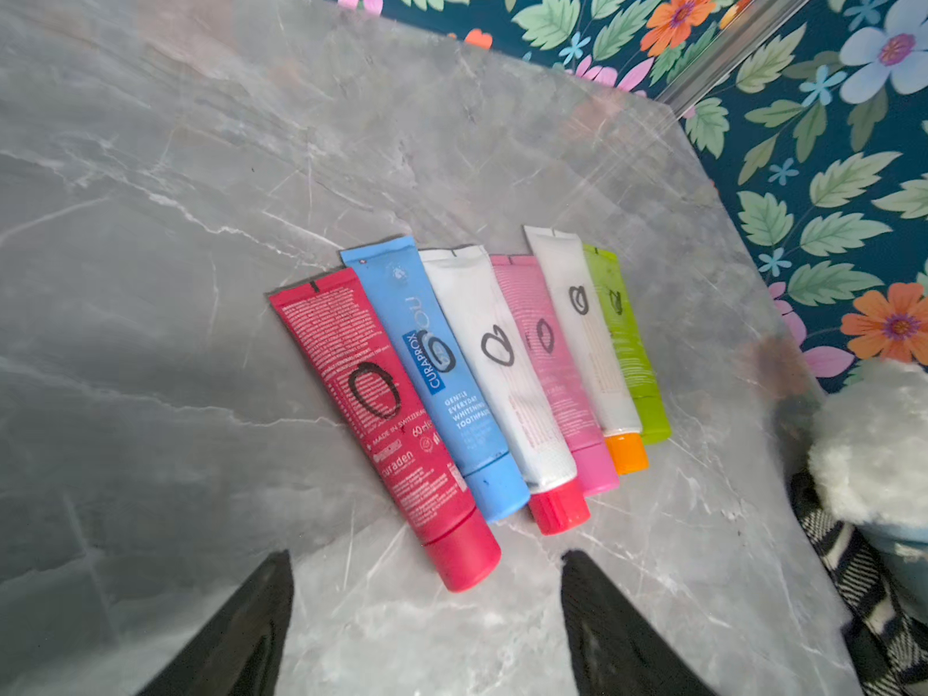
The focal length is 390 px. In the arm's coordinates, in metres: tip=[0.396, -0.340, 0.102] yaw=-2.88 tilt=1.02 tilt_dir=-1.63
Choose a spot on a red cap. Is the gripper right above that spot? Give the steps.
Red cap: pixel (560, 508)
Spot straight below the gripper: (347, 566)
Error right in the picture ≈ 0.096 m
Error up in the picture ≈ 0.022 m
Picture right, in the arm's axes = (cos(yaw), sin(yaw)) = (cos(-2.88), sin(-2.88)) = (-0.966, -0.259)
Picture up, in the arm's axes = (-sin(yaw), cos(yaw)) = (0.259, -0.966)
Move = error right × picture right + error up × picture up = 0.096 × (-0.966, -0.259) + 0.022 × (0.259, -0.966) = (-0.087, -0.046) m
New position = tip + move = (0.396, -0.340) + (-0.087, -0.046) = (0.309, -0.386) m
Distance to move = √((-0.087)² + (-0.046)²) = 0.098 m
Lined up (within 0.02 m)? 0.098 ≥ 0.02, so no
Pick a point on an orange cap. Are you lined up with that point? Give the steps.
Orange cap: pixel (627, 454)
Spot straight below the gripper: (347, 566)
Error right in the picture ≈ 0.151 m
Error up in the picture ≈ 0.052 m
Picture right, in the arm's axes = (cos(yaw), sin(yaw)) = (cos(-2.88), sin(-2.88)) = (-0.966, -0.259)
Picture up, in the arm's axes = (-sin(yaw), cos(yaw)) = (0.259, -0.966)
Move = error right × picture right + error up × picture up = 0.151 × (-0.966, -0.259) + 0.052 × (0.259, -0.966) = (-0.132, -0.089) m
New position = tip + move = (0.396, -0.340) + (-0.132, -0.089) = (0.264, -0.429) m
Distance to move = √((-0.132)² + (-0.089)²) = 0.159 m
Lined up (within 0.02 m)? 0.159 ≥ 0.02, so no
